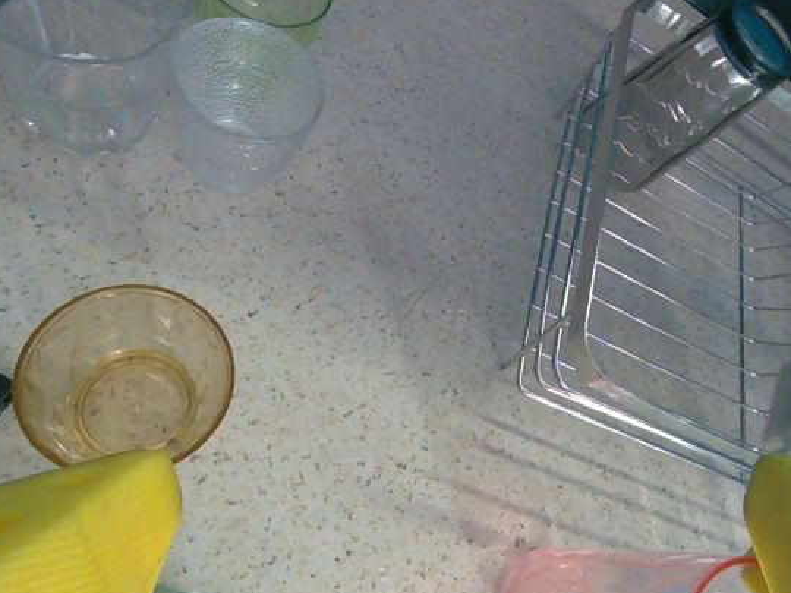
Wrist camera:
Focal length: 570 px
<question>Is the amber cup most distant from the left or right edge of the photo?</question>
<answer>right</answer>
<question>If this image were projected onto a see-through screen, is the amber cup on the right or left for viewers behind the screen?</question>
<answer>right</answer>
